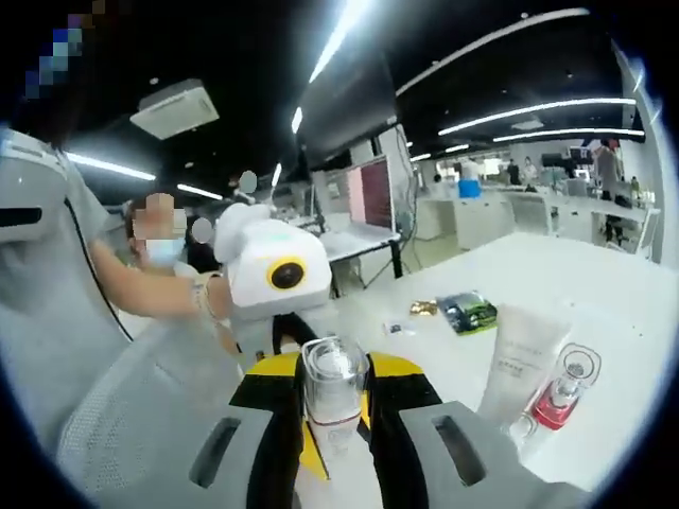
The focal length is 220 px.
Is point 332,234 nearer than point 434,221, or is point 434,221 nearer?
point 332,234

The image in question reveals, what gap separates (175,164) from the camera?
3350 millimetres

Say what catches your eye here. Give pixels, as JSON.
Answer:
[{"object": "white tube", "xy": [518, 361]}]

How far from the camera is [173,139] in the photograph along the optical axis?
2.53 m

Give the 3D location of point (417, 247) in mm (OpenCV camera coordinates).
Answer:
(1264, -131, 3343)

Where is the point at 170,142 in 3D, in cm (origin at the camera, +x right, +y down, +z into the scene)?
(-269.7, -185.0, 258.9)

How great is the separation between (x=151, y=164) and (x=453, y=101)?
5.83 meters

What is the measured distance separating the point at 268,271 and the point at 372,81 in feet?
1.80

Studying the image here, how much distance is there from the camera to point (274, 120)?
9.597ft

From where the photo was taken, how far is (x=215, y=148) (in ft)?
10.96

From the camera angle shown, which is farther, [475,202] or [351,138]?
[475,202]

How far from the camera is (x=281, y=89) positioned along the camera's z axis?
2.20 meters

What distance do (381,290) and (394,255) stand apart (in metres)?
0.26

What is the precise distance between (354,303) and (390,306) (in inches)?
3.97

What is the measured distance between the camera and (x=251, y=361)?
13.6 cm

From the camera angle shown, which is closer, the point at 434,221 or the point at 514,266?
the point at 514,266

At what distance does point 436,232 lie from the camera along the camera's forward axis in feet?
11.36

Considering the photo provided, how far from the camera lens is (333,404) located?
85 mm
